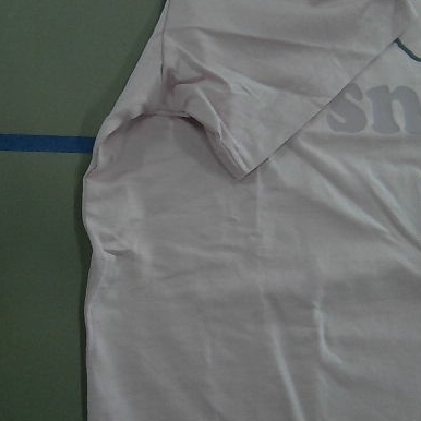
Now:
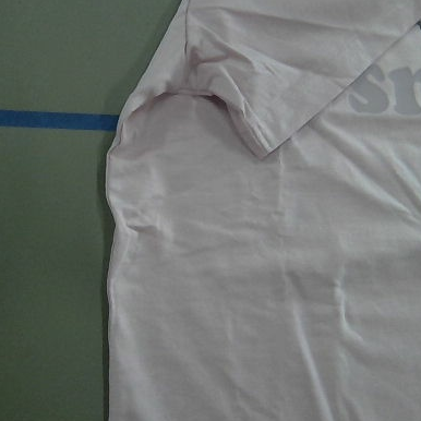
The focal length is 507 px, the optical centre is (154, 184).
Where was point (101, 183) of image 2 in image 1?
[78, 207]
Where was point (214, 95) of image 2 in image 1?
[190, 116]
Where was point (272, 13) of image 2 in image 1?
[249, 33]
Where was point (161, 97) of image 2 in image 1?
[138, 119]
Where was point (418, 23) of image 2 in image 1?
[395, 41]
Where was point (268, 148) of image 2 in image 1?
[246, 170]
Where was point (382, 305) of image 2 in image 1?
[361, 326]
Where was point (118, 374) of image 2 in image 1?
[95, 401]
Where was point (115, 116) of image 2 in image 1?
[91, 138]
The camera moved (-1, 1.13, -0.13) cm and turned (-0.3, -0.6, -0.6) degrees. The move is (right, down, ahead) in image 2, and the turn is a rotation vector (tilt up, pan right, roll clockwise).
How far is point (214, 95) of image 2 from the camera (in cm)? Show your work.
Match in image 1: (190, 116)
Lens distortion: small
Corrected for the turn = (190, 116) rotated by (0.3, 0.6, 0.6) degrees = (196, 114)
Disparity in y = 114 - 95 = 19 px
Pixels from centre = 114 - 184 = -70 px
Depth = (focal length * move down - pixels from centre * move ahead) / disparity = (507 * 1.13 - (-70) * (-0.13)) / 19 = (572.91 - 9.1) / 19 = 563.81 / 19 = 29.7 cm
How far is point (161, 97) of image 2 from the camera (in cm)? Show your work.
Match in image 1: (138, 119)
Lens distortion: small
Corrected for the turn = (138, 119) rotated by (0.3, 0.6, 0.6) degrees = (144, 116)
Disparity in y = 116 - 97 = 19 px
Pixels from centre = 116 - 184 = -68 px
Depth = (focal length * move down - pixels from centre * move ahead) / disparity = (507 * 1.13 - (-68) * (-0.13)) / 19 = (572.91 - 8.84) / 19 = 564.07 / 19 = 29.7 cm
